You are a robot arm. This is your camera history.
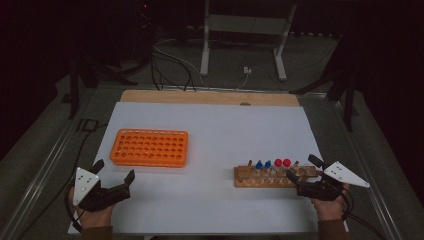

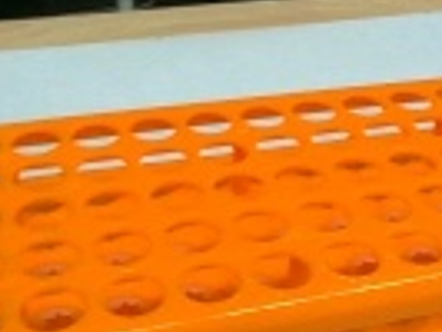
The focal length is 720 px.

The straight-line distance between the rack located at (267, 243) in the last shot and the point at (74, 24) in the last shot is 34.9 cm.
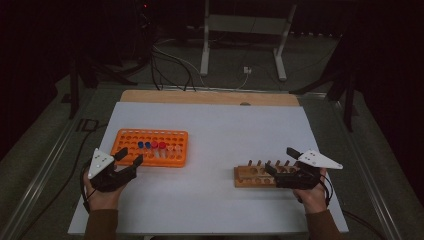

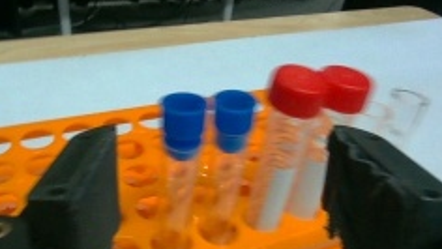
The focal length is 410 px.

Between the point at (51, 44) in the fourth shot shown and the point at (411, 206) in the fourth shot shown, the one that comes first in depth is the point at (411, 206) in the fourth shot shown.
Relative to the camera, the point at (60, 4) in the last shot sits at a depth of 160.6 cm.
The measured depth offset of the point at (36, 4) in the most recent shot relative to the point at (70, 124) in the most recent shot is 178.8 cm.
